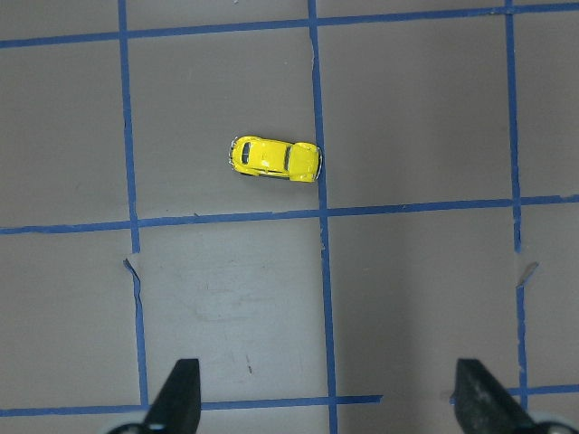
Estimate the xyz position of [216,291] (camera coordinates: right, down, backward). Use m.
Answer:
(-0.098, 0.096, -0.533)

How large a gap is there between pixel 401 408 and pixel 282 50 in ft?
1.564

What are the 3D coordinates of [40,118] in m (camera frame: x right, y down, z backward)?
(-0.323, -0.124, -0.532)

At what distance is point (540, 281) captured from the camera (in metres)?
0.523

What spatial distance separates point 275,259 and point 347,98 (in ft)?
0.732

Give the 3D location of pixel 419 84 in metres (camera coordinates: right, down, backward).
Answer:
(0.157, -0.164, -0.521)

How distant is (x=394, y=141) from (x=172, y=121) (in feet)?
0.923

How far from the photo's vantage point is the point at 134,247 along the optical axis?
0.534 m

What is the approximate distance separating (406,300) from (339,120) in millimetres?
242

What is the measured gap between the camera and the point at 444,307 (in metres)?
0.527

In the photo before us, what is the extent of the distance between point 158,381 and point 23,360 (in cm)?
17.9

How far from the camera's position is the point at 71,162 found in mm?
533

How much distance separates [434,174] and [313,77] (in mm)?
194

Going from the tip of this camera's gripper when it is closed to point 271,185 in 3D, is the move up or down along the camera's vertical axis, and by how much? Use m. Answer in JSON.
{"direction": "up", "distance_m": 0.097}

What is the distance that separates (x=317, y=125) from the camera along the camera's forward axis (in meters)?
0.526

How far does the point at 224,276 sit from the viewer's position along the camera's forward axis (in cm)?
53.3

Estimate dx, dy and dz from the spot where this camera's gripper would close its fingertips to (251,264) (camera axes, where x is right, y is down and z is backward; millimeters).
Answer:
(-65, 3, -371)

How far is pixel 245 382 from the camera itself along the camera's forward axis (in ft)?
1.754

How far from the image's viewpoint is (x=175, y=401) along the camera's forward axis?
11.9 centimetres

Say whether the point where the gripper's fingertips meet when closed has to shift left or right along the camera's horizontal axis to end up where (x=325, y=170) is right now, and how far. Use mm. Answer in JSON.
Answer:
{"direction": "right", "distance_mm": 28}

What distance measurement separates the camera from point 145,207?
0.532 metres

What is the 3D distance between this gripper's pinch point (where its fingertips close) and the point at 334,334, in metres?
0.383
